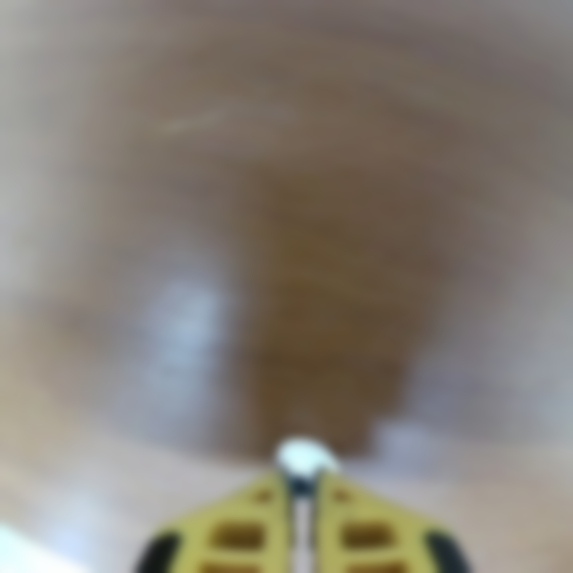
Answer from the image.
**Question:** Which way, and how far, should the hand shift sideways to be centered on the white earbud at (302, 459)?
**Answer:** 0.4 cm left

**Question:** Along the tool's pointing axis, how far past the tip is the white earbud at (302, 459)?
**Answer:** Approximately 0.8 cm

